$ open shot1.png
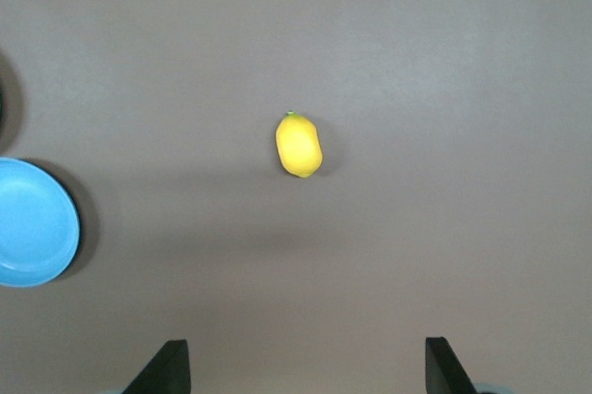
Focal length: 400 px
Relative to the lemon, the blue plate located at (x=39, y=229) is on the left in the image.
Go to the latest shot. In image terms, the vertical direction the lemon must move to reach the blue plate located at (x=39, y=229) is down.
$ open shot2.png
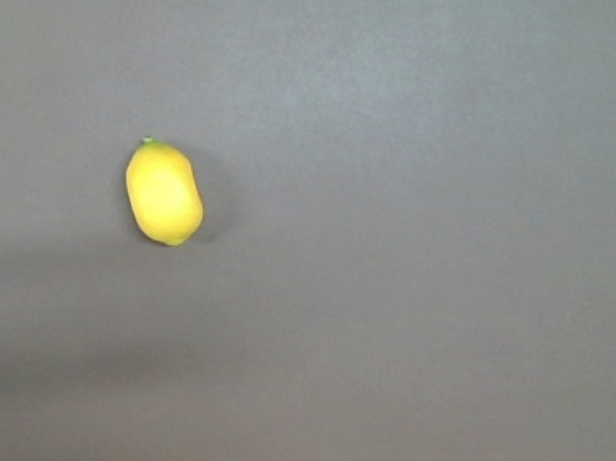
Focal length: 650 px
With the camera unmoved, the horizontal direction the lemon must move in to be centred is right.
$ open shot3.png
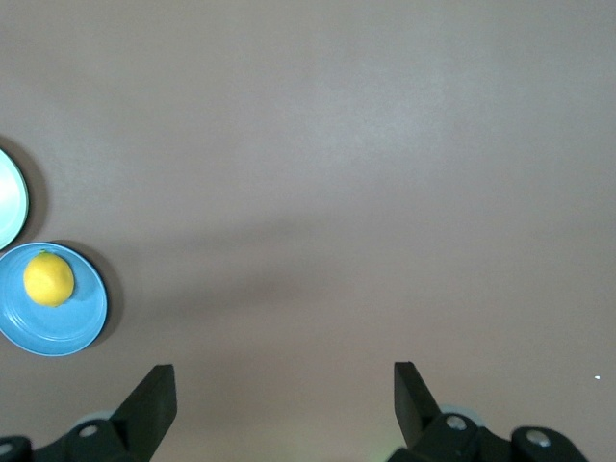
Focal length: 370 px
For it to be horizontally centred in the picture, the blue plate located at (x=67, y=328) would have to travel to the right.
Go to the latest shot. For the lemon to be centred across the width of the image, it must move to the right.
